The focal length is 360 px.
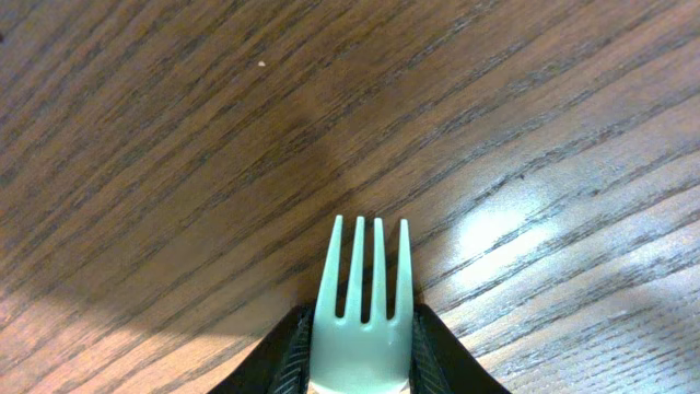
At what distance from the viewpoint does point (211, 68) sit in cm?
7.8

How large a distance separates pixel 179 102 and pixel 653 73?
105 millimetres

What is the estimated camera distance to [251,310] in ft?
0.329

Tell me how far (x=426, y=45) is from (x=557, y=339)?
0.089 meters

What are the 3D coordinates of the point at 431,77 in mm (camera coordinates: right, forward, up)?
(17, 78, 26)

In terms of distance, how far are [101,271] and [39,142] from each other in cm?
3.6

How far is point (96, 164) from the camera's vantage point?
0.283 feet

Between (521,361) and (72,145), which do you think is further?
(521,361)

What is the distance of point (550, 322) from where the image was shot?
10.0 cm

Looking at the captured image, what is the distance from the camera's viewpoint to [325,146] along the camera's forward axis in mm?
83

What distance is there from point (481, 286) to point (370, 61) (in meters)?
0.064

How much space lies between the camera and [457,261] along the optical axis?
93mm

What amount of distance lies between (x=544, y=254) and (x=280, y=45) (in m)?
0.082

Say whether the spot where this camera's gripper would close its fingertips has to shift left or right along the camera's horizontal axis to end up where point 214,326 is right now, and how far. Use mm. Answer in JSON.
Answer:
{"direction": "left", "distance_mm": 39}

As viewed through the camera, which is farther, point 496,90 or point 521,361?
point 521,361

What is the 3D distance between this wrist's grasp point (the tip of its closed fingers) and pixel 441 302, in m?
0.026

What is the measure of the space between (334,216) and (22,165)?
7.8cm

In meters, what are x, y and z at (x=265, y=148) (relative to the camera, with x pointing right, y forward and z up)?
(-0.021, 0.084, 0.012)

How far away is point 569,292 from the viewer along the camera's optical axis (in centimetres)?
9.6

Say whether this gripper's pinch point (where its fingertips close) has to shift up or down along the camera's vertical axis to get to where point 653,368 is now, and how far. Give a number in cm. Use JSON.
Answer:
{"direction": "down", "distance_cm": 1.7}

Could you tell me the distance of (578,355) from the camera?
10.4 cm

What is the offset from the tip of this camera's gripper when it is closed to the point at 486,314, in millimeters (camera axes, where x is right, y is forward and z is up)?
(38, 3, 1)

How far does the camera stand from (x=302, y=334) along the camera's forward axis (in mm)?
88

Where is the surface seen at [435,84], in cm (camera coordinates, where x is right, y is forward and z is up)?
(1.8, 7.8, 2.5)
